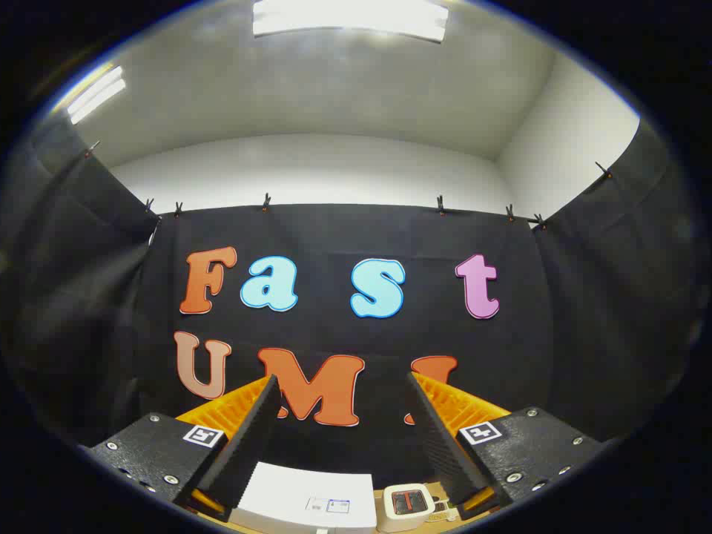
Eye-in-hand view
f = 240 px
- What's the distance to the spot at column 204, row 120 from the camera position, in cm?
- Approximately 172.6 cm.
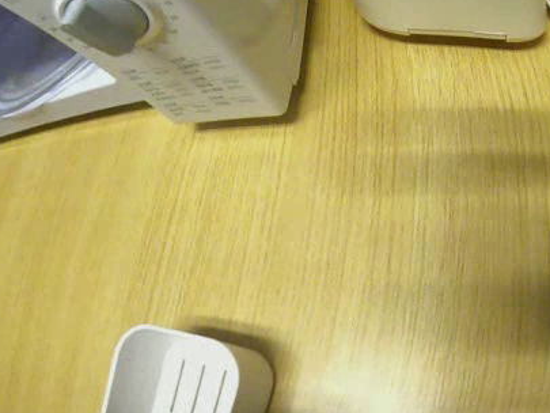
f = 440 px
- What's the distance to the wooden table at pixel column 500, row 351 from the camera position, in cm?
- Approximately 18.1 cm.
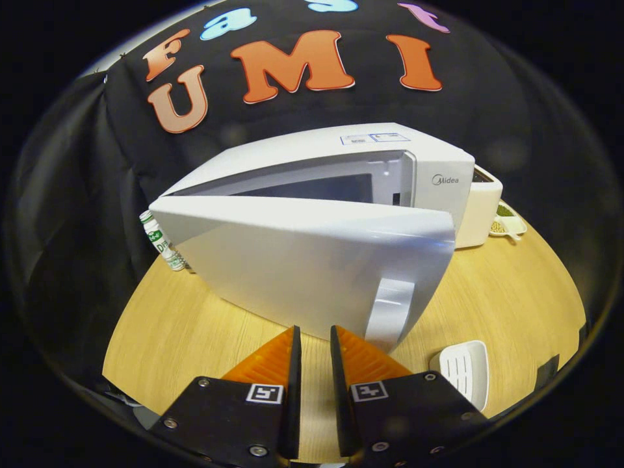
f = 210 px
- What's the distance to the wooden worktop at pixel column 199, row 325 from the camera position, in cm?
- Approximately 32.7 cm.
